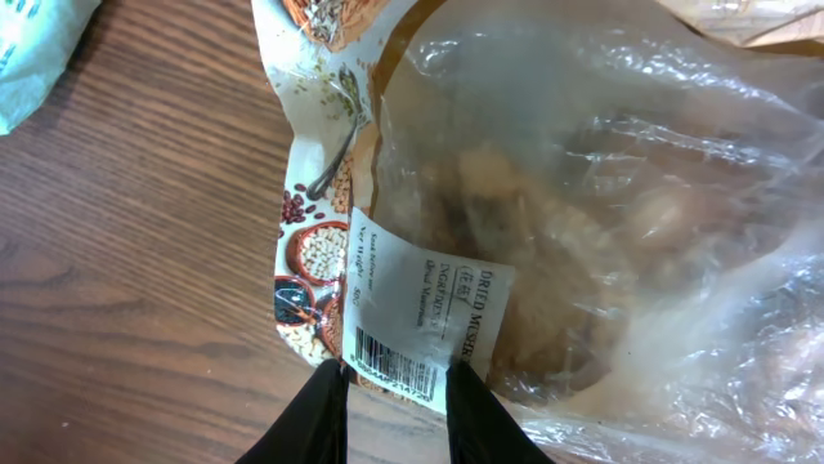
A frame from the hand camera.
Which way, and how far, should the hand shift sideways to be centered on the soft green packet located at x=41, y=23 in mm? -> left by 99
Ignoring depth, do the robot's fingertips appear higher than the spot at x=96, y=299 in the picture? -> no
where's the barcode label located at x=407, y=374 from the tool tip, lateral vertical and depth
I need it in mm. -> left by 0, up by 0, forward by 3
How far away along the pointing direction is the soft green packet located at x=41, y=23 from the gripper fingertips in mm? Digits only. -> 52
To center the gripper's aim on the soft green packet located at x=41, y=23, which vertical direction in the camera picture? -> up
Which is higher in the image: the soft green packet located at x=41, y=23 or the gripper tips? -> the soft green packet located at x=41, y=23
